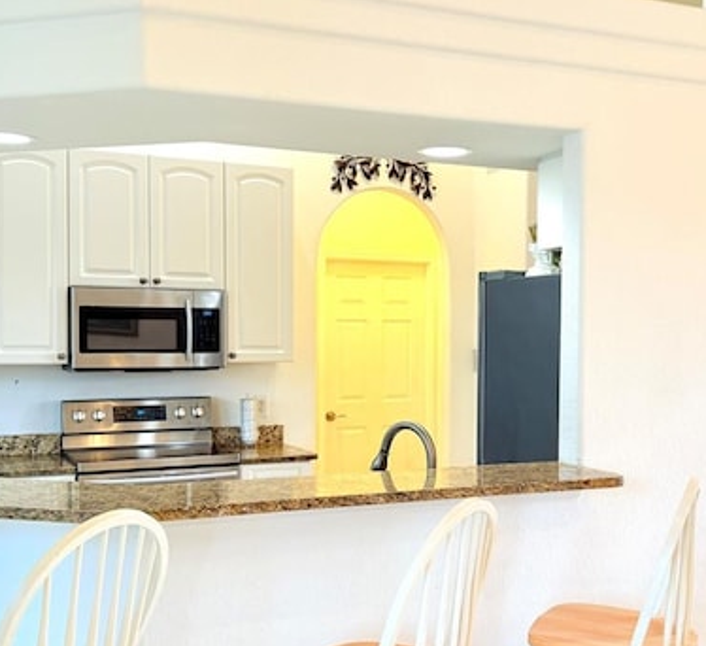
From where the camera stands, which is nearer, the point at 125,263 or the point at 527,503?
the point at 527,503

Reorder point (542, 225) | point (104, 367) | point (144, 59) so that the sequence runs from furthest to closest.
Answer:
point (104, 367), point (542, 225), point (144, 59)

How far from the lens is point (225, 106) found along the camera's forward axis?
2437mm

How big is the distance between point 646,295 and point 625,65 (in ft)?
2.15

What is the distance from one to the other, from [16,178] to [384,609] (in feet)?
9.12

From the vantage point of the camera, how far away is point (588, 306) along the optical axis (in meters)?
2.90

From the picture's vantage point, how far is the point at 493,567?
2739 millimetres

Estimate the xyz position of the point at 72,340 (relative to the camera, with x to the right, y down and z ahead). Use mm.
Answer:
(-1262, 81, 4520)

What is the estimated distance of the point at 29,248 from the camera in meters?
4.45

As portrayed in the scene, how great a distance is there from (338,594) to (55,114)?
1383 mm

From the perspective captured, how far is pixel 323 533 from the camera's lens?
253cm

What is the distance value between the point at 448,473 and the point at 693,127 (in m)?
1.26

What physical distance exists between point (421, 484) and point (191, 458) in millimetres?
2253

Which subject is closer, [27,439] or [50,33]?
[50,33]

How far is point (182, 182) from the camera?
15.7ft

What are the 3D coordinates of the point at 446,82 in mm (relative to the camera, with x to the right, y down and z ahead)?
(239, -617, 2632)

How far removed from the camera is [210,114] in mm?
2506

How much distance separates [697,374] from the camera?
3072mm

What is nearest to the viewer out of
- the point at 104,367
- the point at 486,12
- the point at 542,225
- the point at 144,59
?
the point at 144,59

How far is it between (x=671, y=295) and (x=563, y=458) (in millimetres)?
578

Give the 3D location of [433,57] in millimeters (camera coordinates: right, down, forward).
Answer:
(203, -675, 2613)

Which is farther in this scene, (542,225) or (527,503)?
(542,225)

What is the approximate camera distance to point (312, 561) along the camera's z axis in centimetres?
251
